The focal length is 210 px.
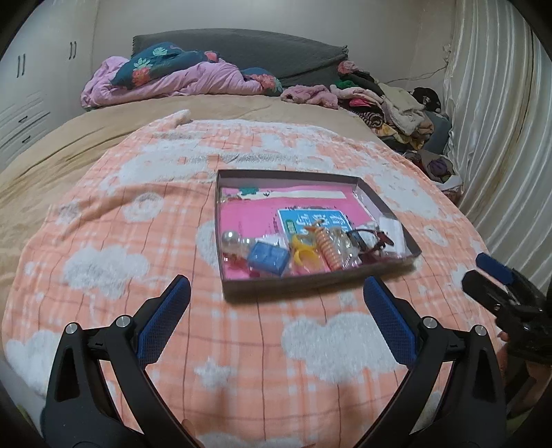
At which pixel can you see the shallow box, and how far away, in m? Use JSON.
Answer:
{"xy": [311, 286], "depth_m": 0.240}

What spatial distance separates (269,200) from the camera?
0.372 metres

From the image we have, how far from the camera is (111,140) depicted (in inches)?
20.33

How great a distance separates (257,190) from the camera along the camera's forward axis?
39.2 centimetres

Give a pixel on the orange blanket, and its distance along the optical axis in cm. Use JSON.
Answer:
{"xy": [138, 241], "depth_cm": 25.5}

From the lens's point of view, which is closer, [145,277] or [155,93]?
[145,277]

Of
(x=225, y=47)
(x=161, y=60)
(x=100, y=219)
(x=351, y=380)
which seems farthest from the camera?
(x=225, y=47)

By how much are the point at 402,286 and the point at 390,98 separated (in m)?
1.859

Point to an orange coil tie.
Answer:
(327,248)

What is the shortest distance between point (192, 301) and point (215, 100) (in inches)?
45.95

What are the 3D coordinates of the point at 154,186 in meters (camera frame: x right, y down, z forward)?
(-0.211, -0.058, 0.323)

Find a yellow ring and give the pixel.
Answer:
(304, 252)

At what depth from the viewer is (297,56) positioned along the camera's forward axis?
5.126 feet

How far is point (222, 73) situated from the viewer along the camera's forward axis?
1.146 metres

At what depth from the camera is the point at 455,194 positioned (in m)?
1.173

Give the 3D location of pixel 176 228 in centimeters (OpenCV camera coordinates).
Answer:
(-14.5, 1.3, 28.6)

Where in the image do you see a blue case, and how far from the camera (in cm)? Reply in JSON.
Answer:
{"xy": [268, 257], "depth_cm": 22.9}

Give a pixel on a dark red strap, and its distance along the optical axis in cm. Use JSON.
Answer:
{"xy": [382, 236], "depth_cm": 24.5}

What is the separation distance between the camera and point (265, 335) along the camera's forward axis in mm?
199

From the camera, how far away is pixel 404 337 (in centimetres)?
6.2

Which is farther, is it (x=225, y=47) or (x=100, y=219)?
(x=225, y=47)

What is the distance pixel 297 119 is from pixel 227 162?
2.014 feet

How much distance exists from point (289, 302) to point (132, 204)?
294 millimetres
